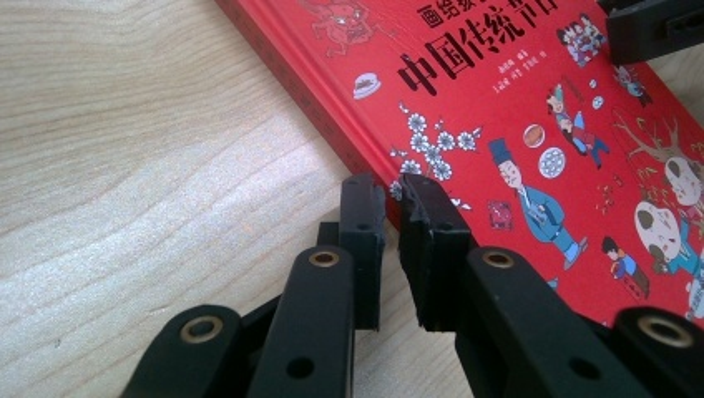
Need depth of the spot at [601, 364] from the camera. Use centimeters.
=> 4.9
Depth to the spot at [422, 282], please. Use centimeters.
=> 7.7
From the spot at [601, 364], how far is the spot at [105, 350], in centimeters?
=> 9.6
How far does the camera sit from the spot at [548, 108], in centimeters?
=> 14.2
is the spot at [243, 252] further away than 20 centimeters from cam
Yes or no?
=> No.
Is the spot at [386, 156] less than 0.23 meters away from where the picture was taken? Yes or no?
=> Yes.
